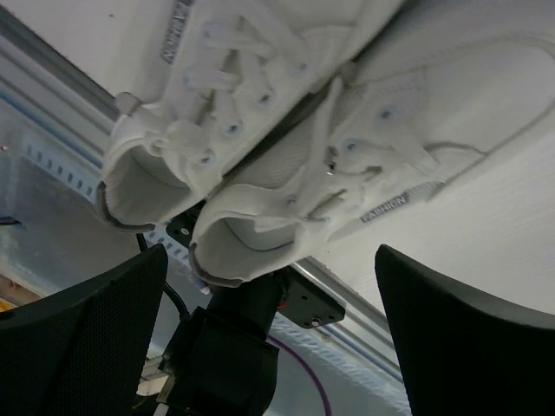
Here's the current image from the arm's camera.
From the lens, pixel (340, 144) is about 151 mm away.
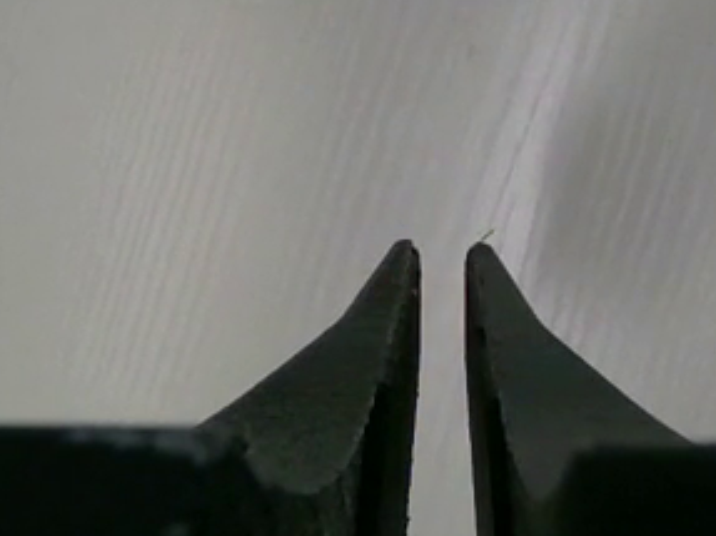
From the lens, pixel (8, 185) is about 291 mm away.
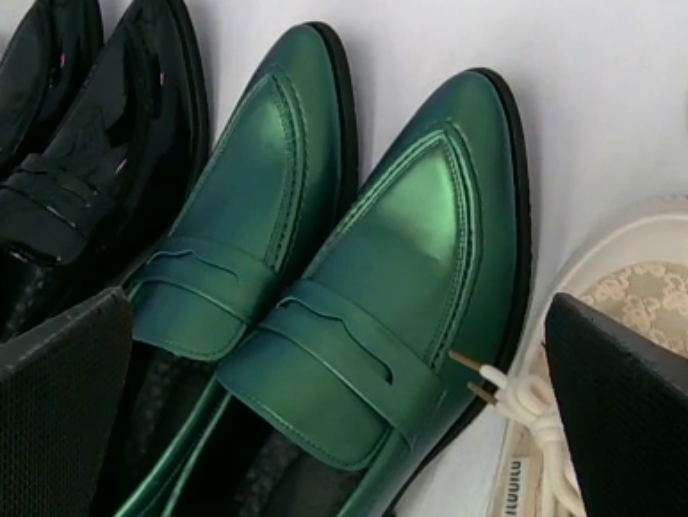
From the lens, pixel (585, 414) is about 122 mm away.
